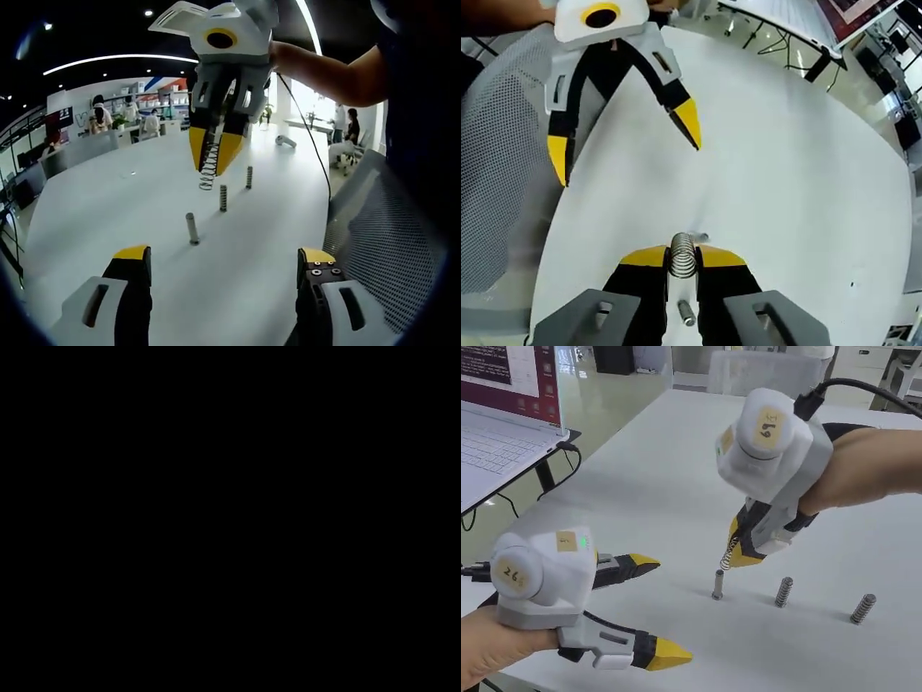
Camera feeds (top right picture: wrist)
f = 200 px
**Question:** Kindly provide the distance between point (787, 250) and point (728, 59). Answer in inches. Format: JSON
**Answer:** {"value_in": 15.8}

**Question:** How far into the scene is the spring seen at (686, 253), counting from the camera? Answer in inches. Format: JSON
**Answer:** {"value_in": 4.3}

**Question:** Distance, the spring seen at (686, 253) to point (707, 28)? Answer in inches. Format: JSON
**Answer:** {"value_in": 86.7}

**Question:** Distance of the pin seen at (686, 313) from the lens? Answer in inches. Format: JSON
**Answer:** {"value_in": 7.1}

**Question:** point (669, 90) vs point (787, 250), which is further away
Format: JSON
**Answer:** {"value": "point (787, 250)"}

**Question:** How much farther than point (796, 227) is point (707, 28) from the camera? Answer in inches. Format: JSON
**Answer:** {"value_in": 53.8}

**Question:** Guess how far point (817, 50) is from the lens. Answer in inches. Format: JSON
**Answer:** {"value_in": 10.3}

